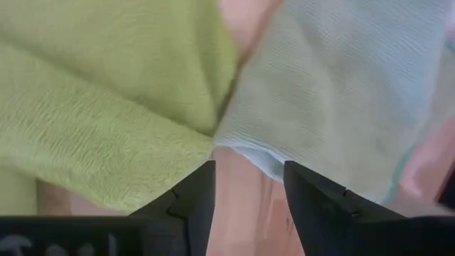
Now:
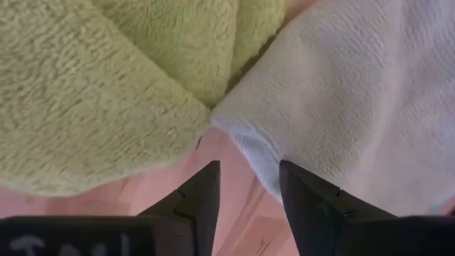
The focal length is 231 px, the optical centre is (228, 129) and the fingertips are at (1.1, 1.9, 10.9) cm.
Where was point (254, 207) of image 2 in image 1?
[270, 194]
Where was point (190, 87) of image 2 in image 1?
[192, 124]
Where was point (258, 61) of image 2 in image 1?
[231, 98]
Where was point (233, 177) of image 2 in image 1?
[244, 175]
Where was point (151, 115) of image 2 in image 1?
[175, 150]
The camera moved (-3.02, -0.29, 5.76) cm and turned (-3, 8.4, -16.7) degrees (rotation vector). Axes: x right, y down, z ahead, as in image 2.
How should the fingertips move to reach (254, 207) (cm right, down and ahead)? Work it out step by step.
Same point in image 1: (270, 194)
Lens distortion: small
Corrected for the turn = (270, 194) rotated by (3, -8.4, 16.7) degrees = (218, 185)
Parallax in x = 218 - 254 = -36 px
Pixels from centre = 218 - 228 = -10 px
Depth = (focal length · move right - pixels from centre · move ahead) / parallax = (231 · (-3.02) - (-10) · 5.76) / (-36) = (-697.62 - (-57.6)) / (-36) = -640.02 / (-36) = 17.8 cm
Right of the camera = (x - centre x) · depth / focal length = (254 - 228) · 17.8 / 231 = 2.0 cm
Down from the camera = (y - centre y) · depth / focal length = (207 - 129) · 17.8 / 231 = 6.0 cm
From the fingertips = (right, down, depth) - fingertips = (2.0, 6.0, 17.8) - (1.1, 1.9, 10.9) = (0.9, 4.1, 6.9) cm
Between the fingers? no
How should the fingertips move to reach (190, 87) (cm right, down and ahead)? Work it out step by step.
Same point in image 1: (192, 124)
Lens distortion: small
Corrected for the turn = (192, 124) rotated by (3, -8.4, 16.7) degrees = (161, 96)
Parallax in x = 161 - 190 = -29 px
Pixels from centre = 161 - 228 = -67 px
Depth = (focal length · move right - pixels from centre · move ahead) / parallax = (231 · (-3.02) - (-67) · 5.76) / (-29) = (-697.62 - (-385.92)) / (-29) = -311.7 / (-29) = 10.7 cm
Right of the camera = (x - centre x) · depth / focal length = (190 - 228) · 10.7 / 231 = -1.8 cm
Down from the camera = (y - centre y) · depth / focal length = (87 - 129) · 10.7 / 231 = -1.9 cm
From the fingertips = (right, down, depth) - fingertips = (-1.8, -1.9, 10.7) - (1.1, 1.9, 10.9) = (-2.9, -3.8, -0.2) cm
Between the fingers? no
